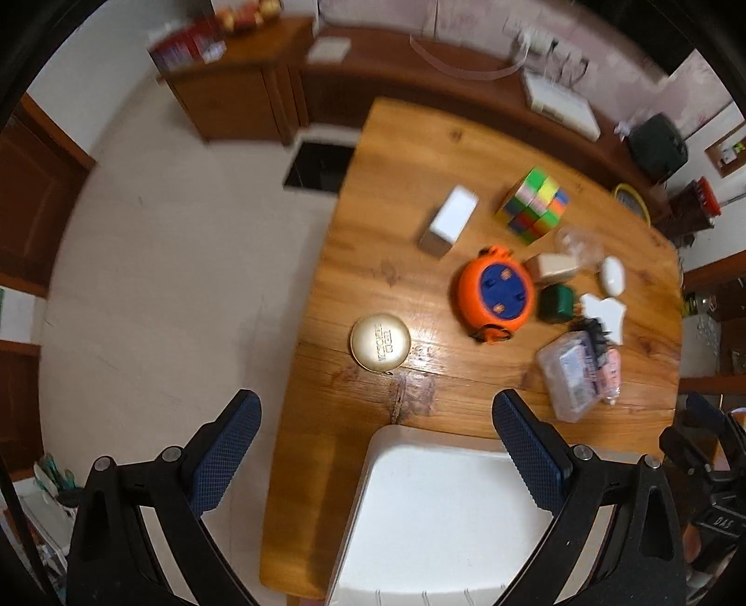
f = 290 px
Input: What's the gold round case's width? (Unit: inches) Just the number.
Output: 2.5
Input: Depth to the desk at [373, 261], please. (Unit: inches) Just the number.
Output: 12.3
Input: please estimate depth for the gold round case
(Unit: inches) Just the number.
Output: 11.1
